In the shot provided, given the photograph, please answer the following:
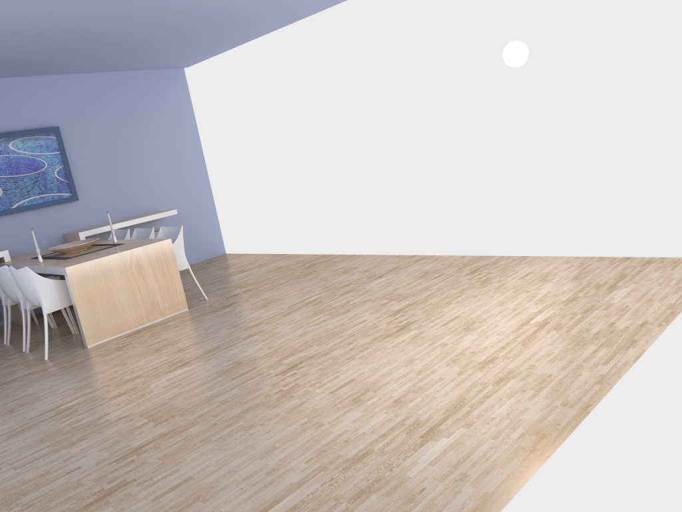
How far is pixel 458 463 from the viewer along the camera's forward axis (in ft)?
7.73

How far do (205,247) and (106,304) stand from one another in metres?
3.42

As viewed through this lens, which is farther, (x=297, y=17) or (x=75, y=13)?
(x=297, y=17)

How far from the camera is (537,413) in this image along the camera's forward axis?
2.62 meters

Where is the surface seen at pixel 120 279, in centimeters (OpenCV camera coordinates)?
(-197, 20, 526)

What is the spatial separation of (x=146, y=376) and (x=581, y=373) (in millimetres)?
2788

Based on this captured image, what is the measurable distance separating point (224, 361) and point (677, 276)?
10.4ft

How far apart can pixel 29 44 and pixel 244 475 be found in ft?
15.6

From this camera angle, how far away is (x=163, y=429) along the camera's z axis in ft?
10.4

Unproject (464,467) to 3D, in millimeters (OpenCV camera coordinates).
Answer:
(486, 831, 2322)

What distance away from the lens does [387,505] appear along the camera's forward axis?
2.18 meters

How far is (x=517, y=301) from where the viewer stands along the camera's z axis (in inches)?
165

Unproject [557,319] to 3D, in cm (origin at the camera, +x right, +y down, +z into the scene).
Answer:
(135, 40, 369)

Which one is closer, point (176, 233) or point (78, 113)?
point (176, 233)

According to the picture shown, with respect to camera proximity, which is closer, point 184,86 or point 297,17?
point 297,17

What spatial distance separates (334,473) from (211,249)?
257 inches

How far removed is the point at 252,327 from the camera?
188 inches

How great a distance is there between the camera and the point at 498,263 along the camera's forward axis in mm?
5292

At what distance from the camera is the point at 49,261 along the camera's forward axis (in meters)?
5.64

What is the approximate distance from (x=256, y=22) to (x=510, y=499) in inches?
220

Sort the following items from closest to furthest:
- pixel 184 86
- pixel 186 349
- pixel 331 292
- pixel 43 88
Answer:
pixel 186 349
pixel 331 292
pixel 43 88
pixel 184 86

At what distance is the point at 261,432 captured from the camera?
116 inches

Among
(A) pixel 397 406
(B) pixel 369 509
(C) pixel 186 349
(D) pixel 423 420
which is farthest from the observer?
(C) pixel 186 349
